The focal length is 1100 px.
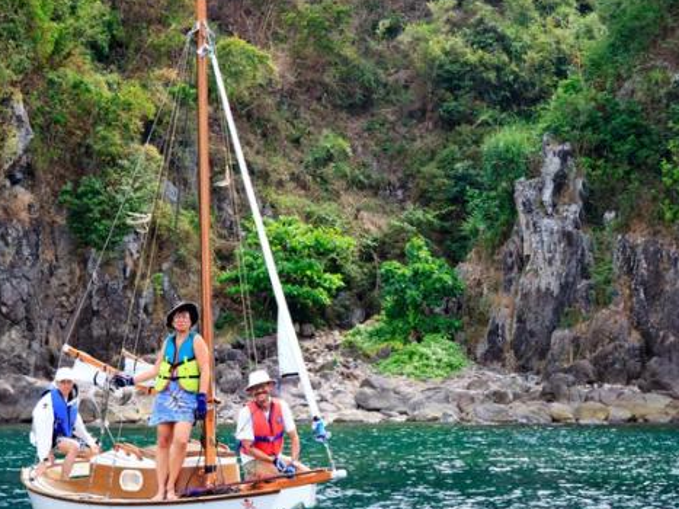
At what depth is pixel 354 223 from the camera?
2326 inches

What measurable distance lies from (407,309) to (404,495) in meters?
29.8

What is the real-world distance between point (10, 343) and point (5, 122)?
30.3 ft

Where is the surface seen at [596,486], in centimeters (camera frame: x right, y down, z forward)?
(548, 494, 2326)

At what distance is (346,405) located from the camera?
43.8 m

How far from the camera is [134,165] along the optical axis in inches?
1951

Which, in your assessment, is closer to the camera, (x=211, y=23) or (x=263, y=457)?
(x=263, y=457)

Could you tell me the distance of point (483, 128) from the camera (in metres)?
62.0

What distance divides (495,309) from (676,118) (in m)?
11.9

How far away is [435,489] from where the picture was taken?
911 inches

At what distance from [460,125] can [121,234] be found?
74.6 feet

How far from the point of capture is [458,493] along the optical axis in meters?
22.4

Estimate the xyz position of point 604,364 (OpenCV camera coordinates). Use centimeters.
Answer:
(1073, 445, 4428)

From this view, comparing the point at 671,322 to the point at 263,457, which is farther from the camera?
the point at 671,322

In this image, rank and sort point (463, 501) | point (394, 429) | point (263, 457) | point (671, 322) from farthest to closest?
point (671, 322)
point (394, 429)
point (463, 501)
point (263, 457)

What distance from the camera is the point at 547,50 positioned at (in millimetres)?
62935

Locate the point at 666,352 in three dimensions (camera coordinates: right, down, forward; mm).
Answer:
(13088, 3926, 43634)

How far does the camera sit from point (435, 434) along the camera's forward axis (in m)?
36.2

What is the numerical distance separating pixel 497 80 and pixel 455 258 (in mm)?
11414

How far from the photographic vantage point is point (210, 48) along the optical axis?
17935mm

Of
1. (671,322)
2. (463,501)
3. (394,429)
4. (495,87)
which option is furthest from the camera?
(495,87)

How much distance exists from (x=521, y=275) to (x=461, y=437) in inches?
674

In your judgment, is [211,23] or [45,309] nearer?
[45,309]
